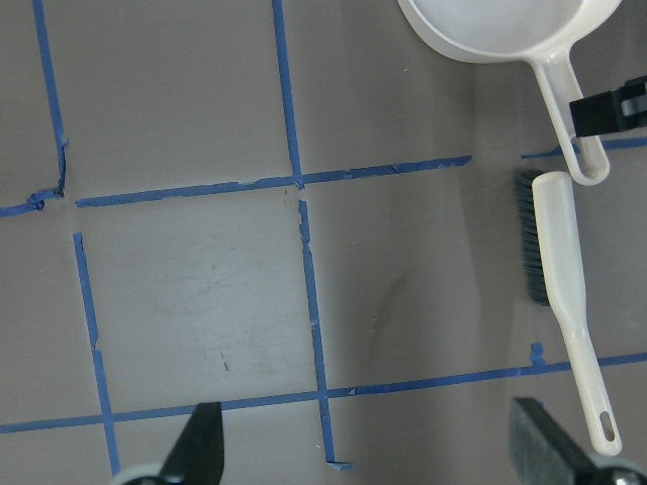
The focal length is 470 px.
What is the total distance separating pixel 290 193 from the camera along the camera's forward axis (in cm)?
49.6

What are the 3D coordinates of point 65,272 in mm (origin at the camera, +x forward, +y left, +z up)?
(500, 279, -30)

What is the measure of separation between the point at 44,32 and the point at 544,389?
0.653m

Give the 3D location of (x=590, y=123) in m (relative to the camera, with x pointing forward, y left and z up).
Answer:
(0.342, -0.193, 0.088)

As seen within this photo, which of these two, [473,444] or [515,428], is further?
[473,444]

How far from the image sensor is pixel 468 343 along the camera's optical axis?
0.518 metres

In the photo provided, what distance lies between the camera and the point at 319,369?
518mm

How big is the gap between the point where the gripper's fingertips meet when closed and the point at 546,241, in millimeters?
355

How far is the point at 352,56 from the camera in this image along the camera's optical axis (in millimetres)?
482

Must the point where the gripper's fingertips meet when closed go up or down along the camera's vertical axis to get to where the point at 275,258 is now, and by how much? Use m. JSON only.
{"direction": "up", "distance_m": 0.042}

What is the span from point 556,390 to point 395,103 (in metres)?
0.365

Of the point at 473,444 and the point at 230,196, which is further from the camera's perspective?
the point at 473,444

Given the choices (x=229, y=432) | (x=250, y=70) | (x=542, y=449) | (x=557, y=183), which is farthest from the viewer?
(x=229, y=432)

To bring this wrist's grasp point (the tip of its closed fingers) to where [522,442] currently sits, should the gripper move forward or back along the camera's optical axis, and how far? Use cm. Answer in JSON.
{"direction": "back", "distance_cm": 2.5}

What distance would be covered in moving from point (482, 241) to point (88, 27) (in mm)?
465

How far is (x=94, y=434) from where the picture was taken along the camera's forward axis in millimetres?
520

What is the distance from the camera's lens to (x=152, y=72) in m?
0.479

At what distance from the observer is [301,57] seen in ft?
1.578

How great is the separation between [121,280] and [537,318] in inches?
17.87

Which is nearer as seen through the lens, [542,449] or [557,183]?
[542,449]

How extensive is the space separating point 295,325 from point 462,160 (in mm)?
252

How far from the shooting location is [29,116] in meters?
0.482

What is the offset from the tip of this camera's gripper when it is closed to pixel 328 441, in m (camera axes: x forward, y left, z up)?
(0.367, 0.010, -0.164)

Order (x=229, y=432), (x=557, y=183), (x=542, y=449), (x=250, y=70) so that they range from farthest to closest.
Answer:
(x=229, y=432) → (x=250, y=70) → (x=557, y=183) → (x=542, y=449)

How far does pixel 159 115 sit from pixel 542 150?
15.86 inches

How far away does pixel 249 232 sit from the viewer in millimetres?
500

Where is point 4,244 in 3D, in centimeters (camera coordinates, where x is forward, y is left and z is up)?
(49.6, 34.1, 0.0)
